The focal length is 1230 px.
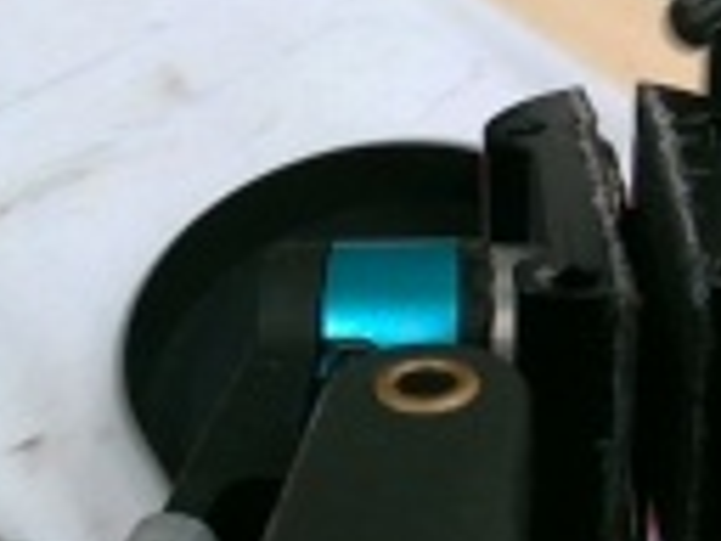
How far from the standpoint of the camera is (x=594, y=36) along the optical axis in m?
0.499

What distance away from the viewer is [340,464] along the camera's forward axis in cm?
6.9

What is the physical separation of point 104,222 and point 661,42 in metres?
0.231

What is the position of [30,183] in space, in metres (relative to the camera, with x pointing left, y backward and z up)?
(0.122, -0.481, 0.033)

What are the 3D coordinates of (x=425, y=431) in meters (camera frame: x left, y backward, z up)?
(-0.004, -0.071, -0.009)

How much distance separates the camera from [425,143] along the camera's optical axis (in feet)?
1.347

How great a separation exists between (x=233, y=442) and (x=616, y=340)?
2.7 cm

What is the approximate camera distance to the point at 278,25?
0.531m

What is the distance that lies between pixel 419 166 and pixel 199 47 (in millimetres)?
152

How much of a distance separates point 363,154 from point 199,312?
0.247ft

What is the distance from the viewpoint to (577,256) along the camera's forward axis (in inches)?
3.51

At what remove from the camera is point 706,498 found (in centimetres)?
8.7

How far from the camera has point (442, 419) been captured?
72 millimetres

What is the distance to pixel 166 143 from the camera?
0.485 meters

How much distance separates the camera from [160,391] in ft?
1.263

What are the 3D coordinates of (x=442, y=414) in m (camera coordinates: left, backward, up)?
(-0.005, -0.073, -0.008)
